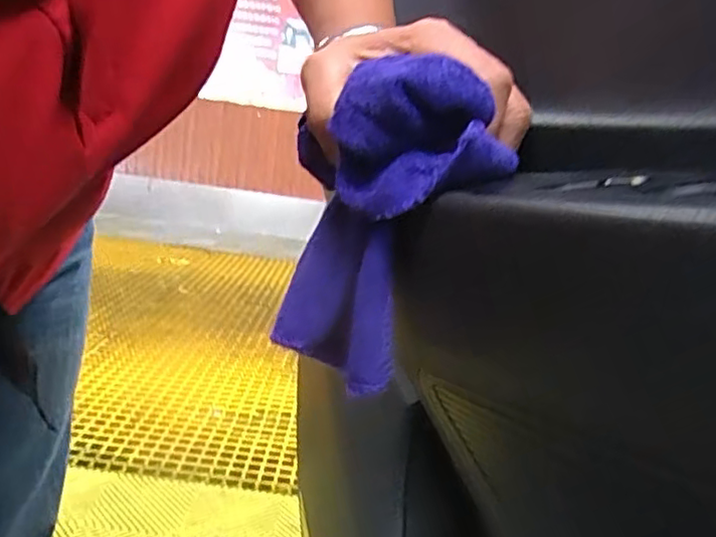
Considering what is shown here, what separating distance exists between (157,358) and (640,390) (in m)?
2.297

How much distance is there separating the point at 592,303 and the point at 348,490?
0.216m

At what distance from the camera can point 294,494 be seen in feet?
5.278

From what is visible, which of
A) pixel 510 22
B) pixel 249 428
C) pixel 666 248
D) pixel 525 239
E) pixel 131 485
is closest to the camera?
pixel 666 248

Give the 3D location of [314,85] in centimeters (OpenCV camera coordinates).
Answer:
(-2.1, -8.6, 30.6)

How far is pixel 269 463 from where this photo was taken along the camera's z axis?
172.5 centimetres

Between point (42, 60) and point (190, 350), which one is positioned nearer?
point (42, 60)

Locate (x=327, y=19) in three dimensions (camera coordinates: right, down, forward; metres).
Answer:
(-0.018, -0.144, 0.378)

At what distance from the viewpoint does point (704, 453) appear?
0.261 m

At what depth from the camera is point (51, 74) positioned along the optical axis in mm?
219

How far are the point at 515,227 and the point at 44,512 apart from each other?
1.915 feet

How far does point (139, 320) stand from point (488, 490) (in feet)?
8.178

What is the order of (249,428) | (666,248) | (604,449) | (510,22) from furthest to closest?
(249,428) > (510,22) > (604,449) > (666,248)

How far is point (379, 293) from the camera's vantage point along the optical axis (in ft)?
0.882

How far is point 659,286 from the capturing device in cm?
27.5

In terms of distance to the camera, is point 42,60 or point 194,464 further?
point 194,464

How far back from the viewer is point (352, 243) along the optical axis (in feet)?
0.947

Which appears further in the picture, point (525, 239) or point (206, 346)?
point (206, 346)

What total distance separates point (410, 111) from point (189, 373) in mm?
2088

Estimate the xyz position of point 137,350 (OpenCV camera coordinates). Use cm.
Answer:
(-82.7, 30.7, 244.4)

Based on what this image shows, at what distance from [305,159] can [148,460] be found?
1.525m

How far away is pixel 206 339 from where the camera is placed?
2554 millimetres

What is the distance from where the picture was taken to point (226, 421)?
6.380 feet
